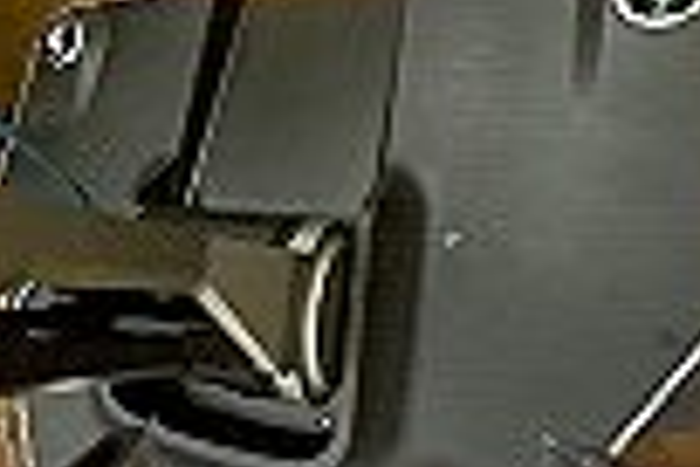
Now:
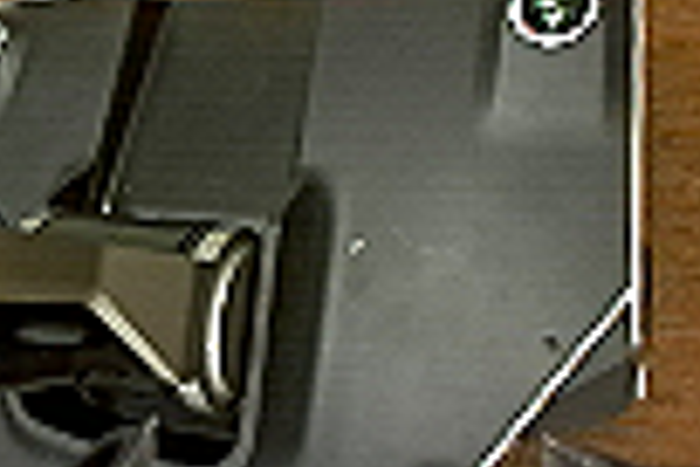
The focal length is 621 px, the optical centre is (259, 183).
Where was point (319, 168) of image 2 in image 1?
[408, 161]
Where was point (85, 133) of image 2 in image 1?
[168, 129]
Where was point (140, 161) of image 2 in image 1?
[222, 155]
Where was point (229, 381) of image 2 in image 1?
[326, 374]
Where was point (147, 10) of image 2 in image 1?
[224, 7]
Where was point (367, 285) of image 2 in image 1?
[464, 278]
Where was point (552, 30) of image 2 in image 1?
[661, 11]
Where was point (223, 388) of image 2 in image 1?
[319, 381]
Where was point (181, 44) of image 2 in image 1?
[260, 39]
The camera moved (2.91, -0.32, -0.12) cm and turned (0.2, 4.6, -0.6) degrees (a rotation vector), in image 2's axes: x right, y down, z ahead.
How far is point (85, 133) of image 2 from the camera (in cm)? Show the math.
Same point in image 1: (168, 129)
Lens distortion: small
Corrected for the turn = (168, 129) rotated by (-0.2, -4.6, 0.6) degrees = (117, 129)
Parallax in x = 117 − 85 = 32 px
Pixels from centre = 117 − 259 = -142 px
Depth = (focal length × move right − pixels from centre × move ahead) / parallax = (621 × 2.91 − (-142) × (-0.12)) / 32 = (1807.11 − 17.04) / 32 = 1790.07 / 32 = 55.9 cm
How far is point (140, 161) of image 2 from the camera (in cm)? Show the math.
Same point in image 1: (222, 155)
Lens distortion: small
Corrected for the turn = (222, 155) rotated by (-0.2, -4.6, 0.6) degrees = (172, 156)
Parallax in x = 172 − 140 = 32 px
Pixels from centre = 172 − 259 = -87 px
Depth = (focal length × move right − pixels from centre × move ahead) / parallax = (621 × 2.91 − (-87) × (-0.12)) / 32 = (1807.11 − 10.44) / 32 = 1796.67 / 32 = 56.1 cm
